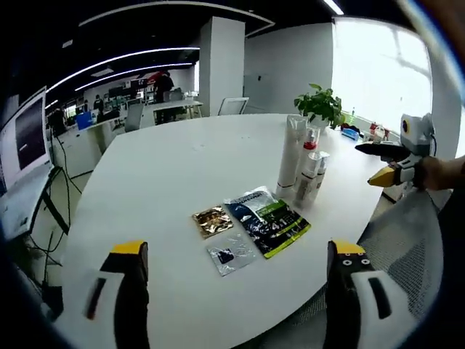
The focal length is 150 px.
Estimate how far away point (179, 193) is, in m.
0.354
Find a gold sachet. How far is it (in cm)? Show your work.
Location: (211, 219)
Opposite edges: (199, 226), (227, 215)
Apparent span = sqrt((227 - 199)**2 + (226 - 215)**2) = 30 px
True span ~ 6.0 cm
Depth = focal length * true span / apparent span = 150 * 6.0 / 30 = 30.0 cm
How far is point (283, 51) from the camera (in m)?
2.279
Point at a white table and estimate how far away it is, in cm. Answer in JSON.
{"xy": [159, 181], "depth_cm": 39.2}
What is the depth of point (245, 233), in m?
0.264
